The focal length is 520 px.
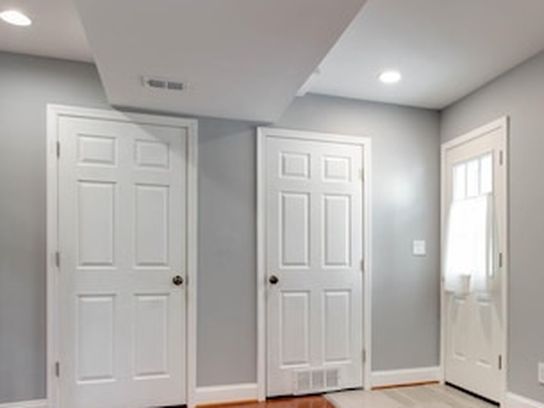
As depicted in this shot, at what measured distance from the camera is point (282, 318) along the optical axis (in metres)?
4.05

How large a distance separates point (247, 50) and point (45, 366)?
2.49 meters

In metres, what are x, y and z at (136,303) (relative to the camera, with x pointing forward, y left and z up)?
(3.89, 0.92, -0.72)

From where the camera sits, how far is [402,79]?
3854 mm

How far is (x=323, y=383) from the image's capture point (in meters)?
4.02

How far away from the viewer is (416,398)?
372 centimetres

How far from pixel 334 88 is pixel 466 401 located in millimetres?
2626

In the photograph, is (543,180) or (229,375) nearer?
(543,180)

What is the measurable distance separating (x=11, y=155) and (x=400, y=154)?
279 cm

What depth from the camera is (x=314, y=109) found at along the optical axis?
431 centimetres

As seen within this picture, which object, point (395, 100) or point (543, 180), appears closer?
point (543, 180)

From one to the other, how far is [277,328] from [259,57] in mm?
2057

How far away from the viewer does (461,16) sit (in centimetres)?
288

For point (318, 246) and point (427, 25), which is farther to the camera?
point (318, 246)

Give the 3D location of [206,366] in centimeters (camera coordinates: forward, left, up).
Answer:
(393, 47, -121)

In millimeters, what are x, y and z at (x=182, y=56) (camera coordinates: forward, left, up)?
(2999, 430, 762)

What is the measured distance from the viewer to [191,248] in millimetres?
3987

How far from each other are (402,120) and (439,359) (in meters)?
2.11

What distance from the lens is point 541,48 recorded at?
3.18 metres

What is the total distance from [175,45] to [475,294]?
8.79 feet

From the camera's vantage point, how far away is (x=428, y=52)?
132 inches
